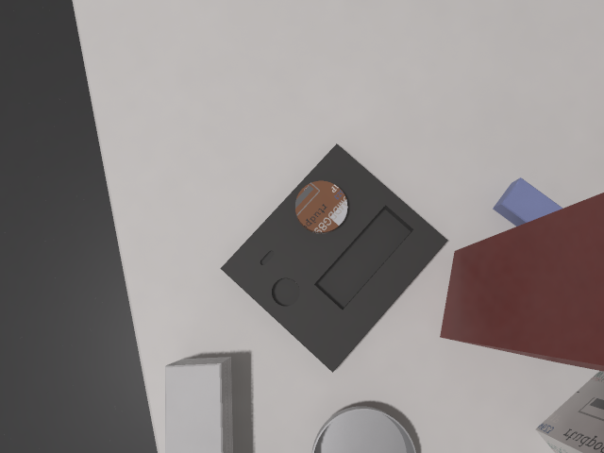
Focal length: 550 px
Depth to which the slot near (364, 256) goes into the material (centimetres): 1.1
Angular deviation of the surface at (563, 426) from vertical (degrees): 0
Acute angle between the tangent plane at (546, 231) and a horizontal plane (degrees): 90
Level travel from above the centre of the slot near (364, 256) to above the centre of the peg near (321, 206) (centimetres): 4.7
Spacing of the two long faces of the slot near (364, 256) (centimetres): 2.7
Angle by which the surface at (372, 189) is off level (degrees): 0
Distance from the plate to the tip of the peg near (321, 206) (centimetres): 0.8
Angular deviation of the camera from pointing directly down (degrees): 9
